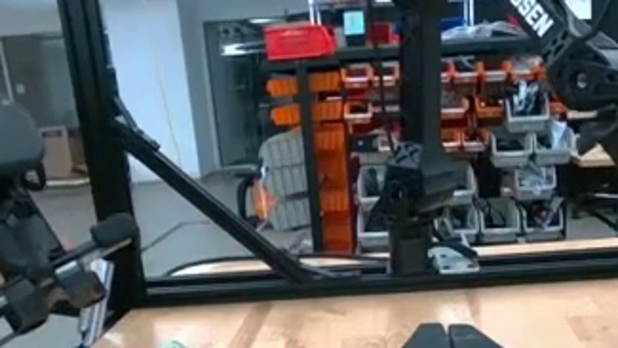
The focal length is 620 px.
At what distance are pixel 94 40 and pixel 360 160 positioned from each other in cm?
203.4

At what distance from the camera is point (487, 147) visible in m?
2.260

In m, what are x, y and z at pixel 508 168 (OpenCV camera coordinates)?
(0.738, -0.021, 2.214)

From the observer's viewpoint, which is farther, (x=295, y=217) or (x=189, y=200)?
(x=295, y=217)

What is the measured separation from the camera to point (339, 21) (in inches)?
114.15

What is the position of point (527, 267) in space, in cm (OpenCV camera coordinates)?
(27.2, 11.5, 73.1)

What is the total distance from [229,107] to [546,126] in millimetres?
3435

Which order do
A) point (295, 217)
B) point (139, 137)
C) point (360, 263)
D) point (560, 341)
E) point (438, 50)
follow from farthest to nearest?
point (295, 217)
point (360, 263)
point (139, 137)
point (438, 50)
point (560, 341)

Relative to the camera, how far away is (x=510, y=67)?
85.71 inches

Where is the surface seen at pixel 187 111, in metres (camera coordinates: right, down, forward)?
(-0.973, -0.496, 5.285)

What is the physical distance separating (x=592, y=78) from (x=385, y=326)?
0.322m

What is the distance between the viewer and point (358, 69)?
2.700m

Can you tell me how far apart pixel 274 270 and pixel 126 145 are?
22.9 centimetres

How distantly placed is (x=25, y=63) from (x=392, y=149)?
5.223 meters

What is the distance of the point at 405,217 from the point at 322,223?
207.5 centimetres

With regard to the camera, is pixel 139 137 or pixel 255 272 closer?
pixel 139 137

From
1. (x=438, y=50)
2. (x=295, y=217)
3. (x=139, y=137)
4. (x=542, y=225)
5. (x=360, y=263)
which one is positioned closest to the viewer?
(x=438, y=50)

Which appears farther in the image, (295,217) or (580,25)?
(295,217)

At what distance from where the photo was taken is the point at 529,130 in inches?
86.78

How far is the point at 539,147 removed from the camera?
7.288 feet

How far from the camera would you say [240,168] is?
5.250 metres

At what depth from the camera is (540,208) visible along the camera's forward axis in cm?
223.4

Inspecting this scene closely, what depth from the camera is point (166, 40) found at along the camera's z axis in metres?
5.283
